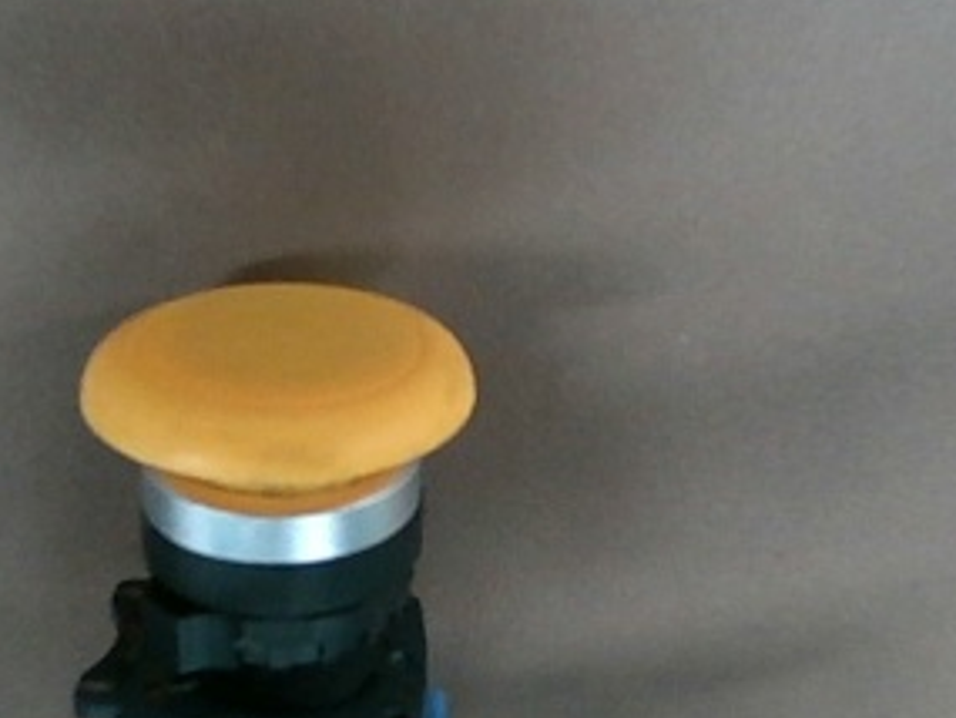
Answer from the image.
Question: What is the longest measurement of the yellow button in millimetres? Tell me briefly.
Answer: About 39 mm, I think.

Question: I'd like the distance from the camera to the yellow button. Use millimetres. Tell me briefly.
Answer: The camera is 126 mm from the yellow button.

